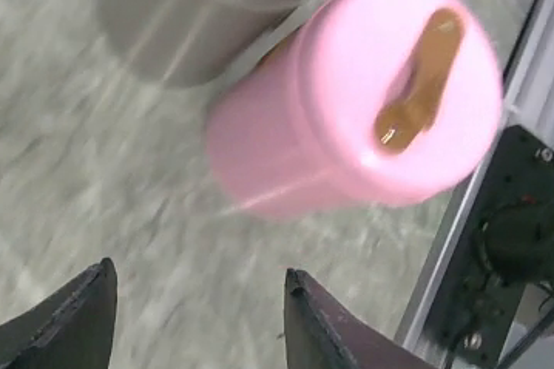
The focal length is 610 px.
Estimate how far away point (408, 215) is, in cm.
46.9
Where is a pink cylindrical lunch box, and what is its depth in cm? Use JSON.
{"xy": [377, 104], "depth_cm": 27.4}
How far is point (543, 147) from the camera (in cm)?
51.2
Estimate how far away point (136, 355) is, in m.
0.386
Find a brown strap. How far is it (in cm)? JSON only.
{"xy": [405, 118], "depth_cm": 27.0}
